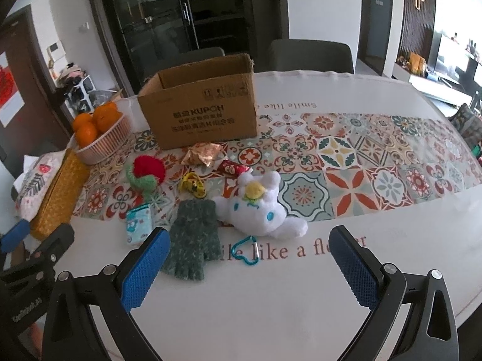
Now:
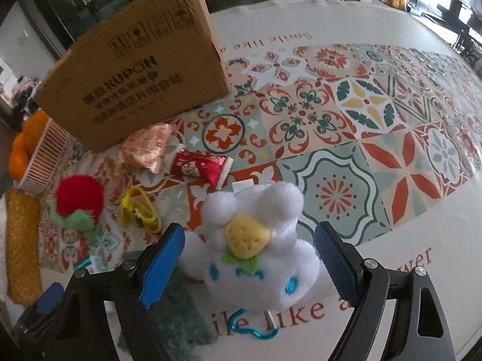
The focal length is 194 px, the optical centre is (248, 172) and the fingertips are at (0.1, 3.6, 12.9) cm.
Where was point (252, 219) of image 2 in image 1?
[259, 183]
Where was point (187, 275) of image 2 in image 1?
[217, 217]
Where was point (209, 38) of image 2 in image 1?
[253, 103]
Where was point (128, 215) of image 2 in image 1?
[185, 185]
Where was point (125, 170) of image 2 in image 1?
[187, 163]
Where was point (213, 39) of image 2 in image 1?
[255, 104]
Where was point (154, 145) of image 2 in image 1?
[210, 153]
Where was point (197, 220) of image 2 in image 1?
[227, 195]
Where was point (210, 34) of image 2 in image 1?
[254, 102]
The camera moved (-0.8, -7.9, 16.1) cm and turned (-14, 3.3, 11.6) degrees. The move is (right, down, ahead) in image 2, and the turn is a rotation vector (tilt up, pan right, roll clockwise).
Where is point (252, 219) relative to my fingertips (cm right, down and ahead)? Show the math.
Match in image 1: (259, 183)
Lens distortion: small
With the camera's turn undone = (259, 183) rotated by (14, -3.3, -11.6) degrees = (245, 134)
Disparity in y = 134 - 219 = -85 px
Pixels from centre = 134 - 172 = -38 px
Depth = (focal length × move down - pixels from centre × move ahead) / disparity = (194 × (-7.9) - (-38) × 16.1) / (-85) = (-1532.6 - (-611.8)) / (-85) = -920.8 / (-85) = 10.8 cm
Right of the camera = (x - centre x) × depth / focal length = (252 - 248) × 10.8 / 194 = 0.2 cm
Down from the camera = (y - centre y) × depth / focal length = (219 - 172) × 10.8 / 194 = 2.6 cm
From the fingertips = (right, down, depth) - fingertips = (0.2, 2.6, 10.8) - (0.1, 3.6, 12.9) = (0.1, -1.0, -2.1) cm
Between the fingers? maybe
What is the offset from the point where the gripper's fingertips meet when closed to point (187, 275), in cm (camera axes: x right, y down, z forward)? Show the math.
Match in image 1: (217, 217)
Lens distortion: too large to triangulate
Estimated depth ≈ 14.7 cm
Right of the camera ≈ -5.4 cm
Down from the camera ≈ 9.1 cm
From the fingertips = (right, down, depth) - fingertips = (-5.4, 9.1, 14.7) - (0.1, 3.6, 12.9) = (-5.5, 5.5, 1.8) cm
Between the fingers? no
